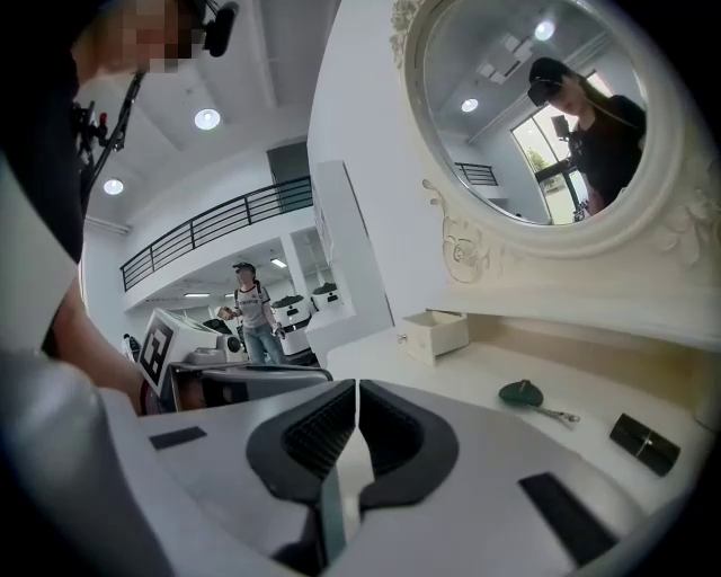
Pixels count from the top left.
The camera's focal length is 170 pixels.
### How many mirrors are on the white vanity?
Just one mirror.

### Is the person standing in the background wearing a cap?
Yes, the person in the background is wearing a cap.

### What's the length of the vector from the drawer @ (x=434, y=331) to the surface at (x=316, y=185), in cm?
125.0

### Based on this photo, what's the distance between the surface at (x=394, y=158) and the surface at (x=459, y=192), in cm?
37.0

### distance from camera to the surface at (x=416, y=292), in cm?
76.6

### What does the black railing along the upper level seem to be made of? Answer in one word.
Metal

